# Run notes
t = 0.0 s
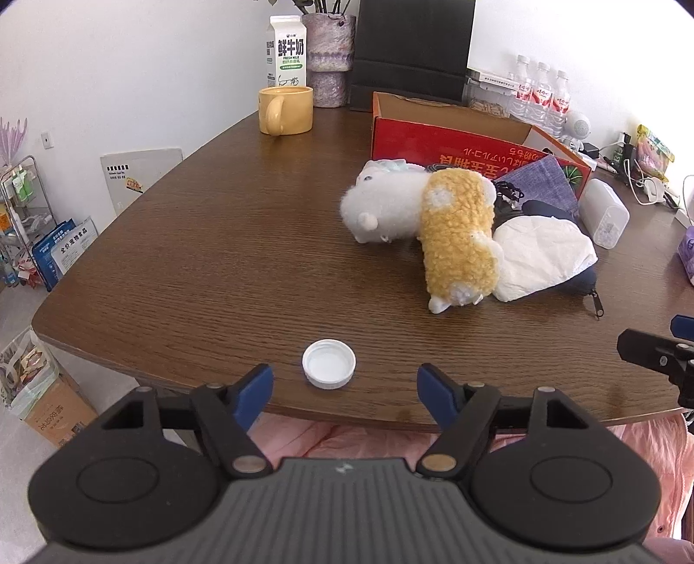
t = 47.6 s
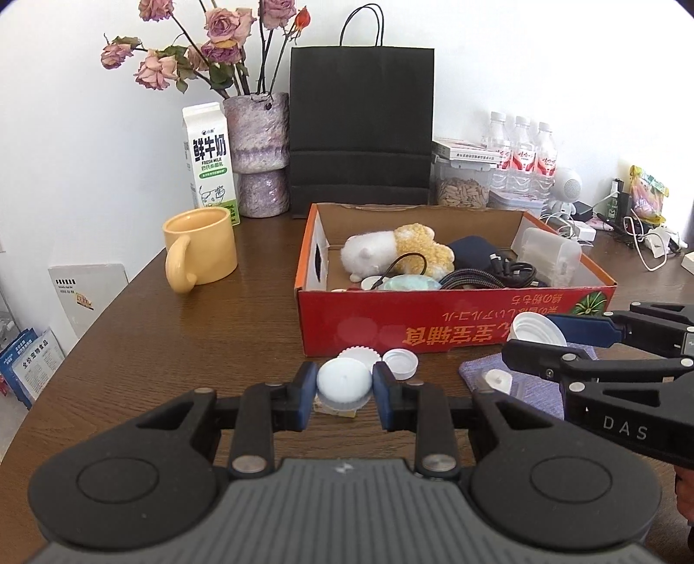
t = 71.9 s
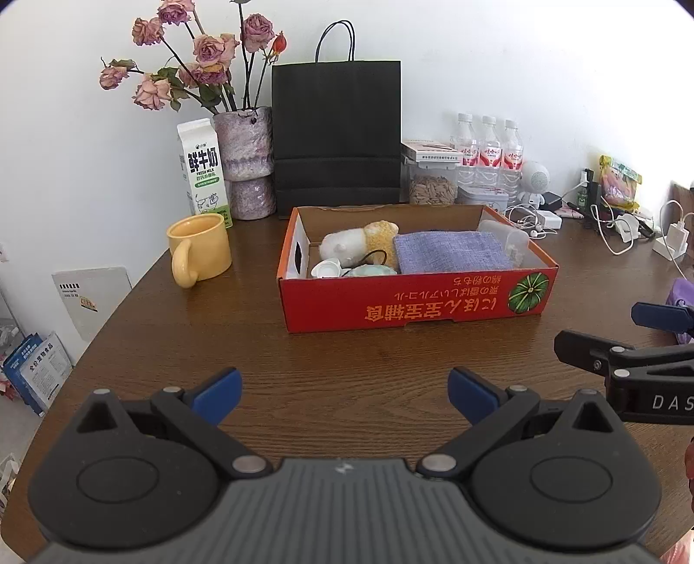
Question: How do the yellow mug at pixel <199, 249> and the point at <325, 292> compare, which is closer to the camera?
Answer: It's the point at <325, 292>.

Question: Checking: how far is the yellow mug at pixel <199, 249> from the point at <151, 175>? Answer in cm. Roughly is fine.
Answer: About 48 cm.

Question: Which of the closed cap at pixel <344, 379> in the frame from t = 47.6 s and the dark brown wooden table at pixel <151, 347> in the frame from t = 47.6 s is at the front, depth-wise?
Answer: The nearer one is the closed cap.

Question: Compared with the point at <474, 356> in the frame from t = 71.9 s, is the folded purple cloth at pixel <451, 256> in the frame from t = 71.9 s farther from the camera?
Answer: Yes.

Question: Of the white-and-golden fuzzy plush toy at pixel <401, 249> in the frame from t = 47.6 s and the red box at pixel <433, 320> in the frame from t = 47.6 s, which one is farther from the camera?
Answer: I'd go with the white-and-golden fuzzy plush toy.

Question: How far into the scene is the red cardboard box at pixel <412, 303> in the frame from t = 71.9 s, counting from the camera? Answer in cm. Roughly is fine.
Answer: I'd estimate 34 cm.

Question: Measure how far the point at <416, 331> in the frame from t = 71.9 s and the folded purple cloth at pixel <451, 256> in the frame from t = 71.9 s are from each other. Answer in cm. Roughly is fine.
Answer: Roughly 10 cm in a straight line.

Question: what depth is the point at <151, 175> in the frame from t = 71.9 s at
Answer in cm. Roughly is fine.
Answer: 71 cm.

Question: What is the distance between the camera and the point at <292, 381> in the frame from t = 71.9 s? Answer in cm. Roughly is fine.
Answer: That's 30 cm.

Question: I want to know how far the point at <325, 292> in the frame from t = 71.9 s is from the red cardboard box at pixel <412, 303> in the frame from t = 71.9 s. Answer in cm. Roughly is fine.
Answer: Somewhere around 9 cm.

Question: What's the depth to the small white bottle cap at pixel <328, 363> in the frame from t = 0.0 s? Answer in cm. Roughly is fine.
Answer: That's 18 cm.

